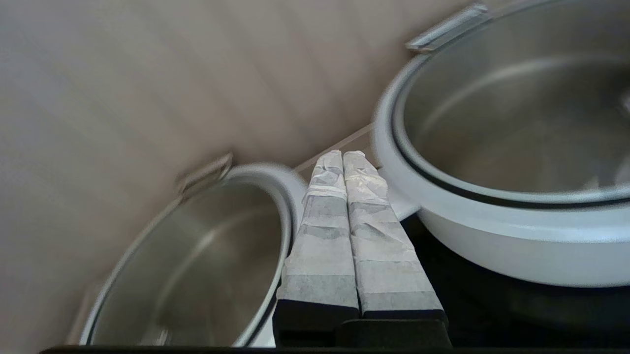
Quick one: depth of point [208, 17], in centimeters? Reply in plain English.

From where the picture was taken, point [208, 17] is about 40.7 cm away.

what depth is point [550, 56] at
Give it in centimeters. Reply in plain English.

The depth of point [550, 56] is 38.1 cm.

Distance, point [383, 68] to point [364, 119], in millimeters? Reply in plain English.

The 3D distance between point [383, 68] and point [364, 119] comes to 89 mm.

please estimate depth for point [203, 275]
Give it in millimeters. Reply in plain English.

From the viewpoint of this photo, point [203, 275] is 495 mm away.

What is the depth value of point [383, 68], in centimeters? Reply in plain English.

In camera coordinates, point [383, 68] has a depth of 50.2 cm.

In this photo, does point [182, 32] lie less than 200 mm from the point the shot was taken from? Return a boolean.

false

